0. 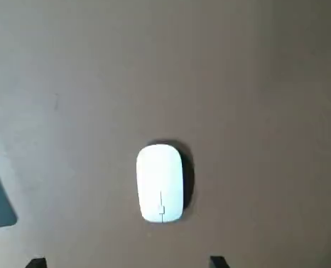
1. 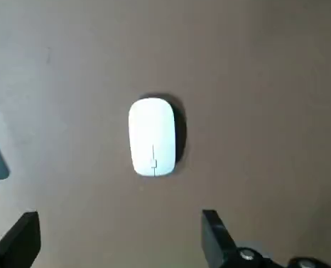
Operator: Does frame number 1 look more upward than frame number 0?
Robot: no
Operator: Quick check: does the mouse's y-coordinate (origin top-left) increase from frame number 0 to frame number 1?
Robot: no
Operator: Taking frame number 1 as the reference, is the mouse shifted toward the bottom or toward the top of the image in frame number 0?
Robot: toward the bottom
